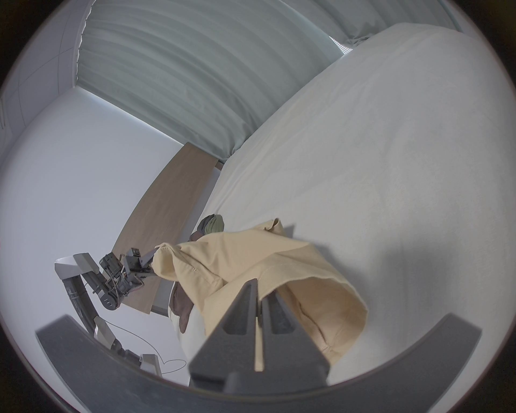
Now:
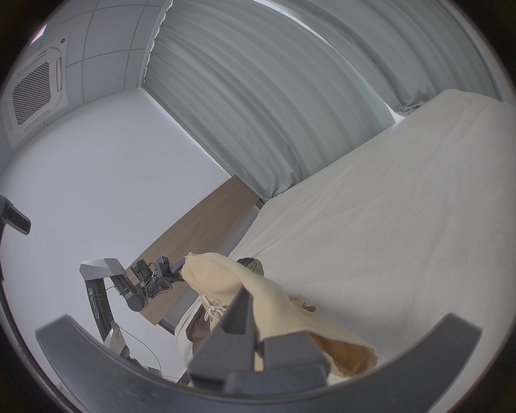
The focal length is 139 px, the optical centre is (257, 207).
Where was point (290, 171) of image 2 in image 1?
[242, 122]
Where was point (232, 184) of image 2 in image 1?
[186, 152]
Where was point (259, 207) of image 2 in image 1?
[219, 168]
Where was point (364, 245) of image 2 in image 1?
[311, 158]
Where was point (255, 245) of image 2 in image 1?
[216, 202]
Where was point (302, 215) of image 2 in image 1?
[254, 158]
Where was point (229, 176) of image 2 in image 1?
[181, 144]
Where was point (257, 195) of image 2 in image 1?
[214, 157]
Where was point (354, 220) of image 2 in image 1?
[300, 141]
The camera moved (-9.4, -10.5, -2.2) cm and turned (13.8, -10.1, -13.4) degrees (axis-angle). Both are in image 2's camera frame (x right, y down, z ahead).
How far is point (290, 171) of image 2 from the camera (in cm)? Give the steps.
In image 1: (242, 122)
Lens distortion: too large to triangulate
Depth ≈ 122.8 cm
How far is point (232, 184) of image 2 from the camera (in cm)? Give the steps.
In image 1: (186, 152)
Lens distortion: too large to triangulate
Depth ≈ 147.0 cm
